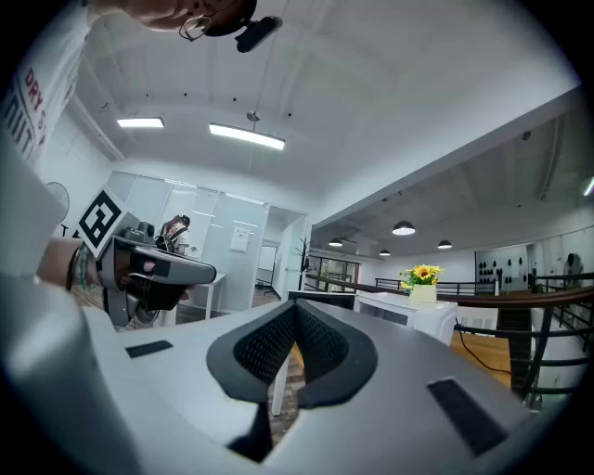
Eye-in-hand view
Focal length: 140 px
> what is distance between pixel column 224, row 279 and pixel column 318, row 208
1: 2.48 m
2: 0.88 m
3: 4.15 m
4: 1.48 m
1
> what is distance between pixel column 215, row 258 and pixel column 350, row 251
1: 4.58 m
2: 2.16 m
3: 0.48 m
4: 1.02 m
1
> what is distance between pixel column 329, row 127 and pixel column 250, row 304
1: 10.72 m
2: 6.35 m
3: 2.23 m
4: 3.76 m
4
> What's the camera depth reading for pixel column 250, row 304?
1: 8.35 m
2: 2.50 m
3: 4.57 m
2
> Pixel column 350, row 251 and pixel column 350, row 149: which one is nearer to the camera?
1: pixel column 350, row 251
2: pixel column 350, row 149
2
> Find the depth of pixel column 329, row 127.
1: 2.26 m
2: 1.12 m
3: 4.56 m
1
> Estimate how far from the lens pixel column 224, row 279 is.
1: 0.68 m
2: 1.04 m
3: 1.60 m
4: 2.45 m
4
